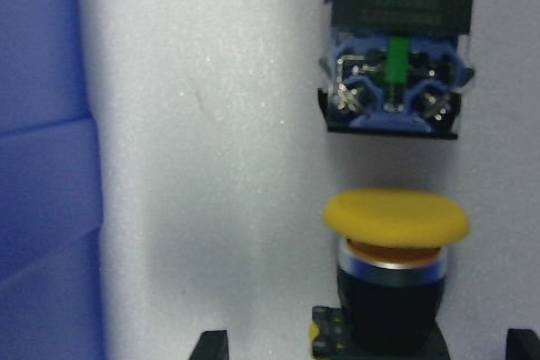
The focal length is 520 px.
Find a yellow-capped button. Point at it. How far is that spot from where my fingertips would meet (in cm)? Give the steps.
Where the fingertips would meet: at (372, 345), depth ~ 16.0 cm
Yellow-capped button: at (380, 217), depth ~ 13.6 cm
Forward = object depth - fingertip depth = 13.6 - 16.0 = -2.4 cm
Right of the fingertips ~ 0.0 cm
Down from the fingertips ~ -4.3 cm
Straight-line distance = sqrt(forward**2 + right**2 + down**2) = sqrt((-2.4)**2 + 0.0**2 + (-4.3)**2) = 4.9 cm
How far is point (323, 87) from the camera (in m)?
0.128
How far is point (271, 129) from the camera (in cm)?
15.3
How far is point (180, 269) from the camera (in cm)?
15.9
